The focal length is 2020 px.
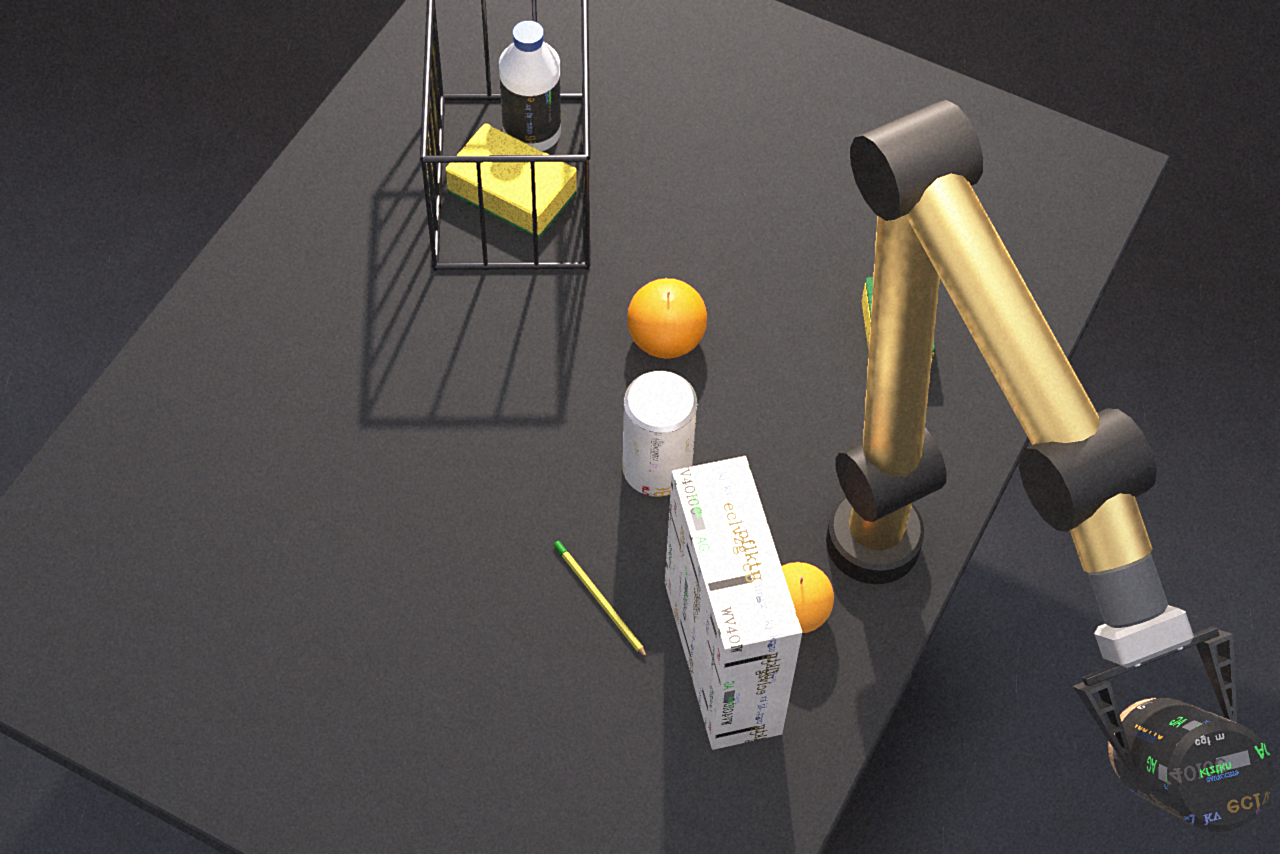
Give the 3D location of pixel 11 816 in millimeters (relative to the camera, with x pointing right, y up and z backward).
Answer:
(-740, -459, -2379)

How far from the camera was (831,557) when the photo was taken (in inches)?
73.48

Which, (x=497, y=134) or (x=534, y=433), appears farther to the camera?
(x=497, y=134)

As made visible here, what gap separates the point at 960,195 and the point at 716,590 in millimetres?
383

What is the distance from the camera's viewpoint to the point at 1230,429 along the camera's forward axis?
270.3 cm

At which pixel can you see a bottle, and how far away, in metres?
(530, 88), 2.041 metres

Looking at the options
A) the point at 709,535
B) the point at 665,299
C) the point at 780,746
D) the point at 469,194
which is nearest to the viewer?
the point at 709,535

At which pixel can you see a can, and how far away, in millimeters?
(657,431), 1804 millimeters

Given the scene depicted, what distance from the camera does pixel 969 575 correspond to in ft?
8.45

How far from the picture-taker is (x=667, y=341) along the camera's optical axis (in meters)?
1.94

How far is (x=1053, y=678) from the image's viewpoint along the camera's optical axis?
2502mm

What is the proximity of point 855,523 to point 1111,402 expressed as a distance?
1005 mm

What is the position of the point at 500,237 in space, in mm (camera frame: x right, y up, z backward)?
(-143, 194, -2065)

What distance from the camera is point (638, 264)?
205.0 cm

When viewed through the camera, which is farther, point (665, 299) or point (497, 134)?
point (497, 134)

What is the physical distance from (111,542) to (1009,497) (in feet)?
4.07

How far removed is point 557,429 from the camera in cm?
194.3

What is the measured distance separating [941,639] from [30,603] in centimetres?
116.6

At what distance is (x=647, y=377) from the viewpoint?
183.0cm
